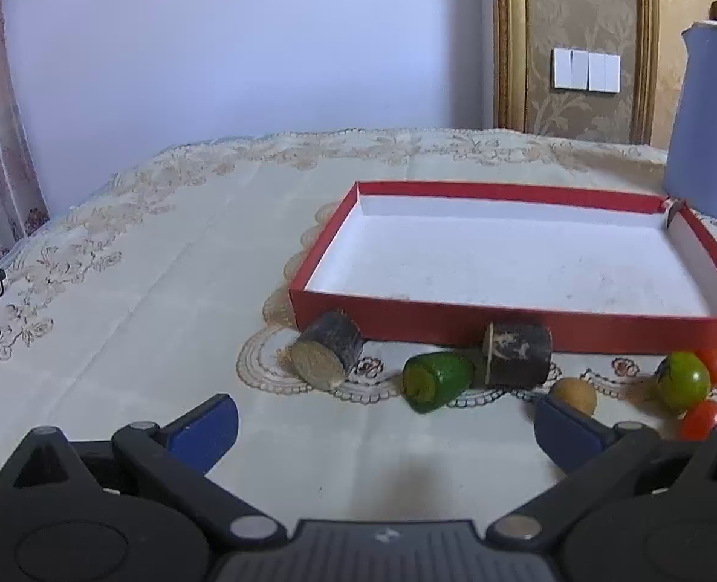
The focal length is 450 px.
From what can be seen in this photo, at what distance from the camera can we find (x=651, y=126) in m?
0.87

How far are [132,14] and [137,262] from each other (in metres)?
0.82

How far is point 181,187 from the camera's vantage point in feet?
1.89

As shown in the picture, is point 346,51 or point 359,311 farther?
point 346,51

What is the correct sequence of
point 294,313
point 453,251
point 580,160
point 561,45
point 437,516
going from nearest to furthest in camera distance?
point 437,516 → point 294,313 → point 453,251 → point 580,160 → point 561,45

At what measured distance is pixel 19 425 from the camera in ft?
0.75

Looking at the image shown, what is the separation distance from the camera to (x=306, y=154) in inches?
24.24

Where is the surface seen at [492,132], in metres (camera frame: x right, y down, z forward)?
(0.215, -0.260, 0.680)

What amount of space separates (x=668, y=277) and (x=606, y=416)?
0.569 ft

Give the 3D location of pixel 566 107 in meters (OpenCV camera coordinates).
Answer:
(0.456, -0.408, 0.865)

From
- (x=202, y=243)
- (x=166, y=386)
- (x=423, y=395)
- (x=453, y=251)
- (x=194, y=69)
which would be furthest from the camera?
(x=194, y=69)

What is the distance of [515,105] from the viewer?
33.73 inches

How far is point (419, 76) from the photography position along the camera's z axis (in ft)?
3.03

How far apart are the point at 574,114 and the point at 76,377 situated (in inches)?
40.00

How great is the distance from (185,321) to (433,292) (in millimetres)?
181

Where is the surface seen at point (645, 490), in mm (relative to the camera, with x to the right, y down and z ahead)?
(61, 43, 75)

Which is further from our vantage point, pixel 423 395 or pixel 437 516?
pixel 423 395

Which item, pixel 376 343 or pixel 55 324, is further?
pixel 55 324

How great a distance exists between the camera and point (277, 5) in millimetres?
836

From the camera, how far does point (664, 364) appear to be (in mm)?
201

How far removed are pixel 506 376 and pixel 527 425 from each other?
0.093 feet

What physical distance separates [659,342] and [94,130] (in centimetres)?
121.7

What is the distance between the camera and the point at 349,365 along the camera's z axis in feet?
0.79
